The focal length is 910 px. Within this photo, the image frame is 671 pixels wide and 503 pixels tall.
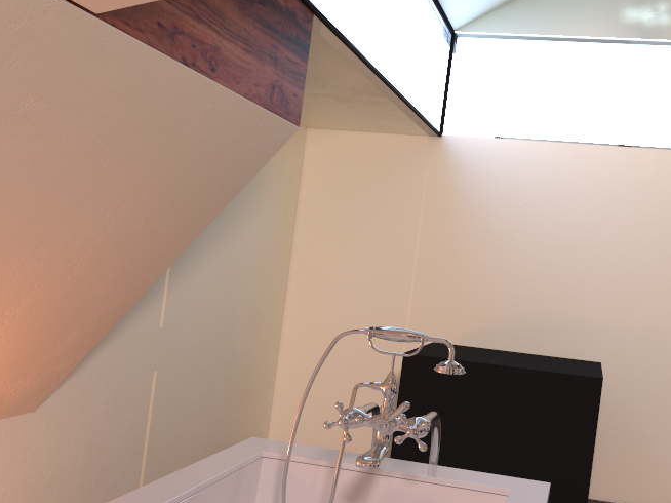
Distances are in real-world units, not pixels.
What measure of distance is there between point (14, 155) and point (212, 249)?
8.07ft

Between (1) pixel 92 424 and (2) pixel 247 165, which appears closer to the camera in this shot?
(2) pixel 247 165

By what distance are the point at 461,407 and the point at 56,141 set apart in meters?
2.53

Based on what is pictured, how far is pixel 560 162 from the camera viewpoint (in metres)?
4.98

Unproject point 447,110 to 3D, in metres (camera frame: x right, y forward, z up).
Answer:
(0.64, 5.20, 0.81)

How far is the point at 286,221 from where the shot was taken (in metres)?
5.24

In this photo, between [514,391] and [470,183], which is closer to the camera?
[514,391]

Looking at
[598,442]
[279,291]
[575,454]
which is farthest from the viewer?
[279,291]

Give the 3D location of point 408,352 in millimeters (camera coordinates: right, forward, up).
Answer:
(332, 4094, -457)

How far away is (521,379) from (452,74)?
6.72ft

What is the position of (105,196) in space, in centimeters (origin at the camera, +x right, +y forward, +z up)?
(-56, 224, 13)

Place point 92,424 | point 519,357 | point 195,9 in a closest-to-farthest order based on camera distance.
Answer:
point 195,9 < point 92,424 < point 519,357

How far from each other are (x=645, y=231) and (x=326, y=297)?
1.82m

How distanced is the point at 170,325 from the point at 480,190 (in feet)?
6.63

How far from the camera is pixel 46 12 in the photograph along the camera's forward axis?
1582mm

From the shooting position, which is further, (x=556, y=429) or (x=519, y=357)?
(x=519, y=357)

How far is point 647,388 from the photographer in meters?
4.81

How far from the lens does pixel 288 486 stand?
7.50 ft

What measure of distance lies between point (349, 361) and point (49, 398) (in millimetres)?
2384

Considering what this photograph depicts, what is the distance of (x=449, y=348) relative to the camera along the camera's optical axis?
2042 mm

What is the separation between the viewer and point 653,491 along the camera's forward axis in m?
4.80

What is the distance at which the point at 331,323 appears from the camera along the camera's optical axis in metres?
5.30

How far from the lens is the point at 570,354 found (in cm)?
492
